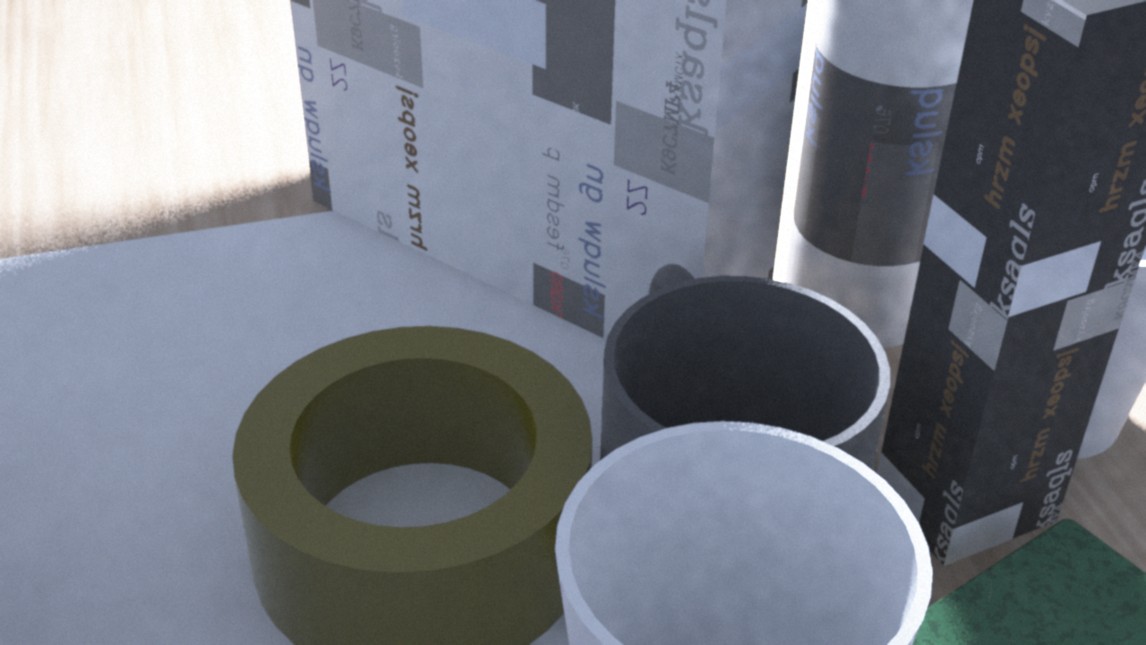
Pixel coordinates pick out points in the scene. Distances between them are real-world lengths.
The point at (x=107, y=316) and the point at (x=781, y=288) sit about 272 millimetres from each other.
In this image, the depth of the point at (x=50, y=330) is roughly 555 millimetres.
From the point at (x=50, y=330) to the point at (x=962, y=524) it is 349 millimetres.
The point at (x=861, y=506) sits 339 millimetres from the camera.
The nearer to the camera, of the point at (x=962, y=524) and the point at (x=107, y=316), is the point at (x=962, y=524).
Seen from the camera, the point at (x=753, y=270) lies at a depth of 542 millimetres.
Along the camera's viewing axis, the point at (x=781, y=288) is 455 millimetres out.
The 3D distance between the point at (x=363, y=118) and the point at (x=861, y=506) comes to 310 millimetres.
